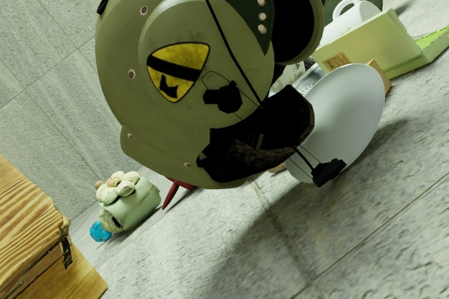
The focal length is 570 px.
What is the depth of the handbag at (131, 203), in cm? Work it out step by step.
Opposite edges: (98, 218), (159, 190)
Actual span ≈ 13.8 cm
Span in pixels = √((159 − 98)² + (218 − 190)²) = 67 px
Depth = focal length × actual span ÷ span in pixels = 570 × 13.8 ÷ 67 = 117.4 cm
